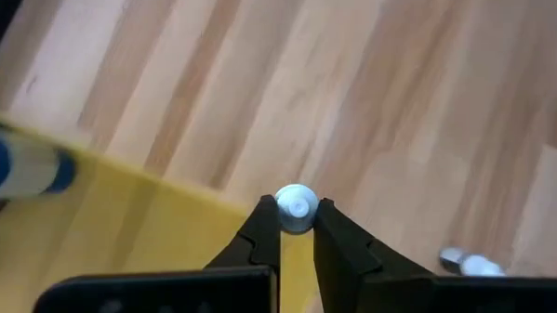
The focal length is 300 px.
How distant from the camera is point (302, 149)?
0.22 meters

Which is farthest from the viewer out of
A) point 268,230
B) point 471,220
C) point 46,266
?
point 471,220

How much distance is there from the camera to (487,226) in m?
0.23

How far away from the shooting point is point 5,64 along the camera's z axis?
21.0 cm

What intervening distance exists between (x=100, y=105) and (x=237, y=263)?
0.659 ft

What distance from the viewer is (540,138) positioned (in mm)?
241

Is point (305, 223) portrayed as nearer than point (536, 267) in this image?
Yes

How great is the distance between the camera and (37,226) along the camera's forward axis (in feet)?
0.66

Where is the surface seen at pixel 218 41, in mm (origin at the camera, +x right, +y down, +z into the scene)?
(-45, -86, 225)

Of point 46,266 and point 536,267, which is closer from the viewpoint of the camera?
point 46,266

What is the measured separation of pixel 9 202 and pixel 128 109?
101 millimetres

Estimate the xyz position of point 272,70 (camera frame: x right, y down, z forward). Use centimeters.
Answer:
(-0.4, -6.5, 22.7)

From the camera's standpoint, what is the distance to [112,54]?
0.22m

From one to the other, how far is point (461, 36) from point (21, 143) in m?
0.31

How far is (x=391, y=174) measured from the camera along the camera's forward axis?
0.23 meters

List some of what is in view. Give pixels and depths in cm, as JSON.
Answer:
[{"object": "yellow tray", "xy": [127, 225], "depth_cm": 20.7}, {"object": "bottle", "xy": [296, 209], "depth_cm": 9.4}]

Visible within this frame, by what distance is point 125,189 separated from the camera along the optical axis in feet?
0.69

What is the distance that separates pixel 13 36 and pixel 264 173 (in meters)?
0.20
